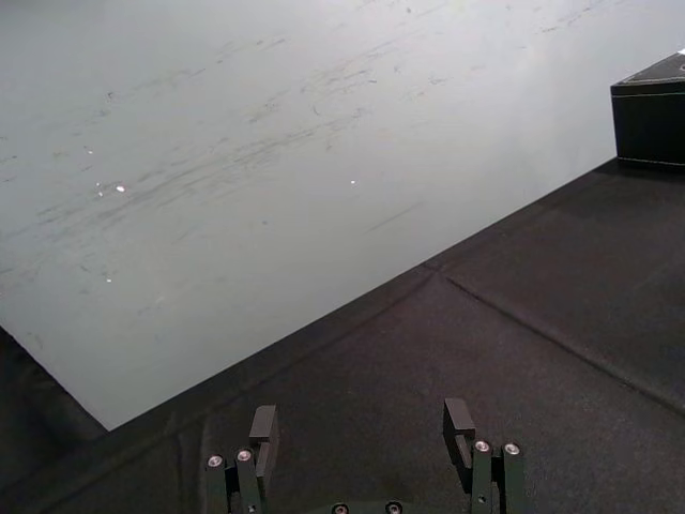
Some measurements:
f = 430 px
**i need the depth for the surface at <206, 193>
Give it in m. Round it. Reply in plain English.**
In camera coordinates, the surface at <206, 193> has a depth of 0.62 m.

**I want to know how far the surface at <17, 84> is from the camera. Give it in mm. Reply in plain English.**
The surface at <17, 84> lies at roughly 553 mm from the camera.

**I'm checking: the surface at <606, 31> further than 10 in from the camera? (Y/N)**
Y

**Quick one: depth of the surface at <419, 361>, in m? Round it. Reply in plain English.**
The camera is separated from the surface at <419, 361> by 0.42 m.

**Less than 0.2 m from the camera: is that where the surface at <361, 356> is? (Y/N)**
N

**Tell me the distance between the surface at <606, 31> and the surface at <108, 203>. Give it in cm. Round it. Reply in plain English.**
The Euclidean distance from the surface at <606, 31> to the surface at <108, 203> measures 85 cm.

